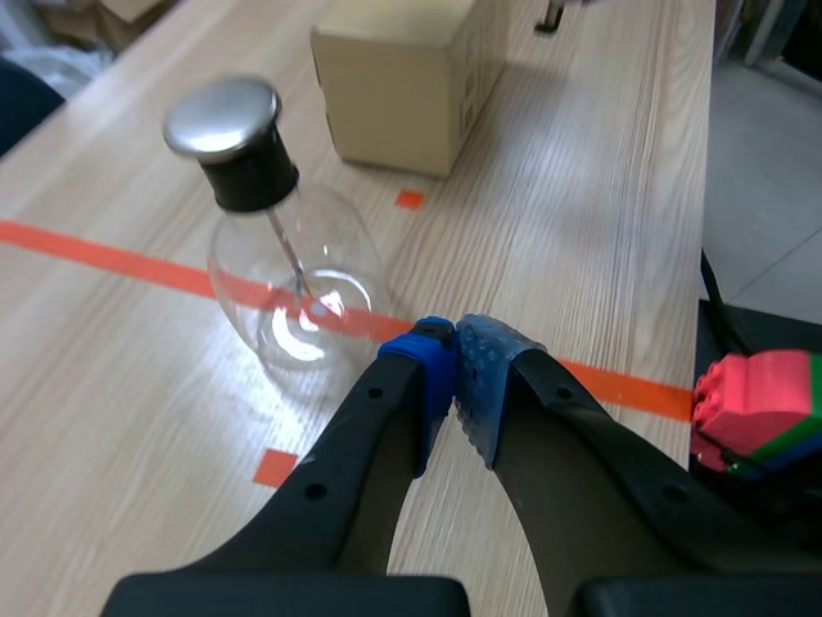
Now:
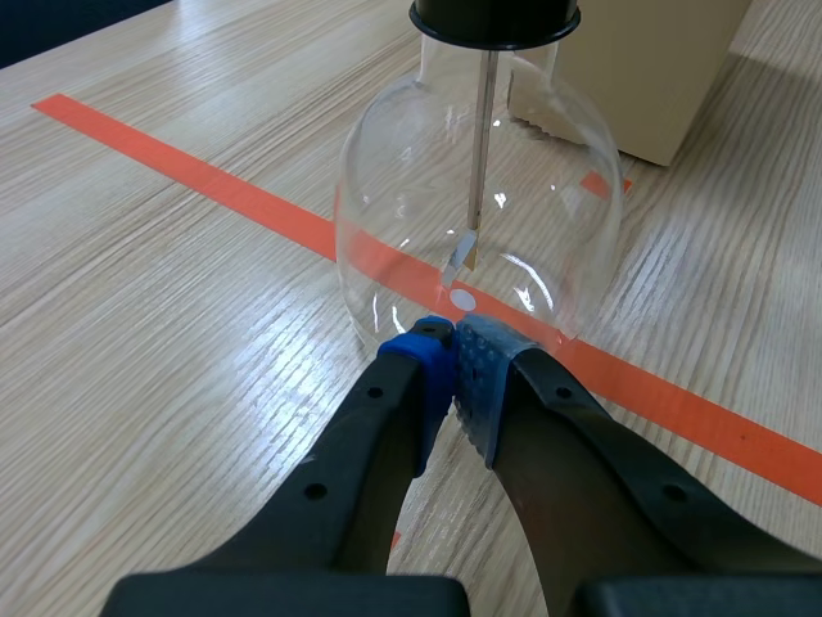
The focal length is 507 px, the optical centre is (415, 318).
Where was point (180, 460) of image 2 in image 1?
[168, 449]
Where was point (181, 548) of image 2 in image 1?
[181, 492]
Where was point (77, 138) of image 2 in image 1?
[30, 254]
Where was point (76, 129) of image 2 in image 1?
[26, 247]
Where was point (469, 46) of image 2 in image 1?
[245, 213]
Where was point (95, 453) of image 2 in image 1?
[117, 458]
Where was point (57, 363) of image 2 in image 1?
[75, 414]
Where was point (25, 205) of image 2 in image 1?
[12, 315]
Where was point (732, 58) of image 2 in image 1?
[499, 67]
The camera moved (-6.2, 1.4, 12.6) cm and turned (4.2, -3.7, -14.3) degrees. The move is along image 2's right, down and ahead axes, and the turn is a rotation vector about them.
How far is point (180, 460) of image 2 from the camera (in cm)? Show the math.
Same point in image 1: (168, 449)
Lens distortion: small
Corrected for the turn = (168, 449) rotated by (-4.2, 3.7, 14.3) degrees = (175, 424)
Parallax in y = 424 − 460 = -36 px
Pixels from centre = 424 − 318 = 106 px
Depth = (focal length × move down − pixels from centre × move ahead) ÷ parallax = (507 × 1.4 − 106 × 12.6) ÷ (-36) = (709.8 − 1335.6) ÷ (-36) = -625.8 ÷ (-36) = 17.4 cm
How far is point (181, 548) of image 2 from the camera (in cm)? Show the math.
Same point in image 1: (181, 492)
Lens distortion: small
Corrected for the turn = (181, 492) rotated by (-4.2, 3.7, 14.3) degrees = (175, 469)
Parallax in y = 469 − 548 = -79 px
Pixels from centre = 469 − 318 = 151 px
Depth = (focal length × move down − pixels from centre × move ahead) ÷ parallax = (507 × 1.4 − 151 × 12.6) ÷ (-79) = (709.8 − 1902.6) ÷ (-79) = -1192.8 ÷ (-79) = 15.1 cm
